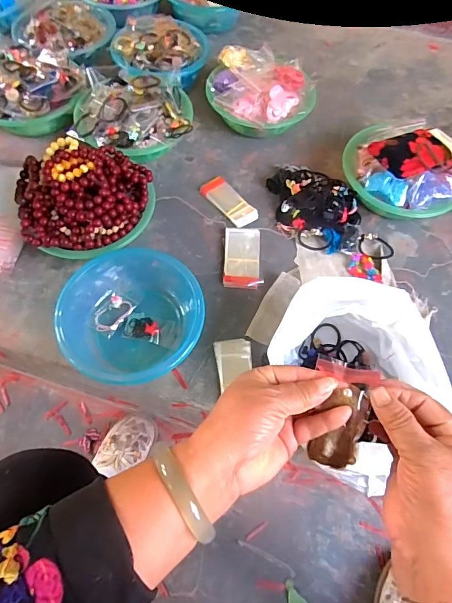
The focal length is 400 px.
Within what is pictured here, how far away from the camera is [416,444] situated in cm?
27.3

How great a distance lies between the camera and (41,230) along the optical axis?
0.660m

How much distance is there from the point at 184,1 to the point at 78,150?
65.4cm

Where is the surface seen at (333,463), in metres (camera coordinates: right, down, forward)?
(0.087, 0.131, 0.319)

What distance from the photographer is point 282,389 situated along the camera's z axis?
11.77 inches

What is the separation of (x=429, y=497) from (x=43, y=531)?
9.80 inches

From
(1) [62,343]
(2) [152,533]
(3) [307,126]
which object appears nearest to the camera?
(2) [152,533]

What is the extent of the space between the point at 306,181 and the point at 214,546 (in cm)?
71.0

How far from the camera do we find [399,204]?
2.472 feet

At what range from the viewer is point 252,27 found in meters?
1.091

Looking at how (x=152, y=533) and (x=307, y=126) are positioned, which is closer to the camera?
(x=152, y=533)

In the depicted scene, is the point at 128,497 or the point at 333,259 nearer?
the point at 128,497

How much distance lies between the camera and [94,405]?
80.4 cm

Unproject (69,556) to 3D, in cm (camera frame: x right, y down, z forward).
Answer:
(-9.4, 15.3, 23.8)

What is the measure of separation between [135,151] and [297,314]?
47.0cm

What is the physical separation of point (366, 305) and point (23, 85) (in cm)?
79.2

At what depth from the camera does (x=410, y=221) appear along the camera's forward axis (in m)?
0.813

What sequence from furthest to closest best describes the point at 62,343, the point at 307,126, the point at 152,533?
the point at 307,126, the point at 62,343, the point at 152,533

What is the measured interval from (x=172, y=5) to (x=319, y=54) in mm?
413

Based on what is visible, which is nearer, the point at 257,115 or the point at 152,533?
the point at 152,533

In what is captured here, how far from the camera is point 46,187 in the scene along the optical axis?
64.2 centimetres

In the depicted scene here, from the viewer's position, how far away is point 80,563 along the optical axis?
23.8cm

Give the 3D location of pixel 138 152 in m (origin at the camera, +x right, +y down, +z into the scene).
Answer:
(-0.174, -0.297, 0.788)
